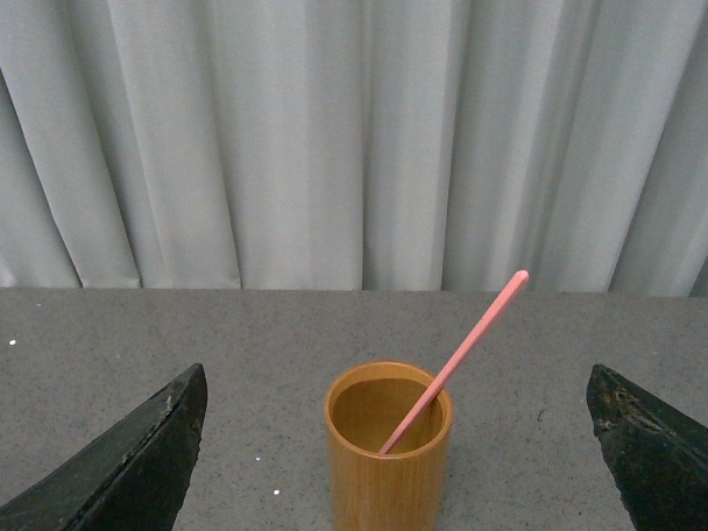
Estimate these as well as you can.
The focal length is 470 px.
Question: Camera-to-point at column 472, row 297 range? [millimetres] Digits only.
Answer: 635

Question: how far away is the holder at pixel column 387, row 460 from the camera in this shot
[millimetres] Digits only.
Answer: 266

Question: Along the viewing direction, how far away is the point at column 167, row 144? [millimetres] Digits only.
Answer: 530

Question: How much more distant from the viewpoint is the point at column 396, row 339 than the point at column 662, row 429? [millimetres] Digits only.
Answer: 475

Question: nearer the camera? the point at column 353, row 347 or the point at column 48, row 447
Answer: point at column 48, row 447

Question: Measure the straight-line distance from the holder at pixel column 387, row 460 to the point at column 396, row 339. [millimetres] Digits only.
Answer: 290

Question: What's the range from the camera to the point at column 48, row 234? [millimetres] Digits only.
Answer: 600

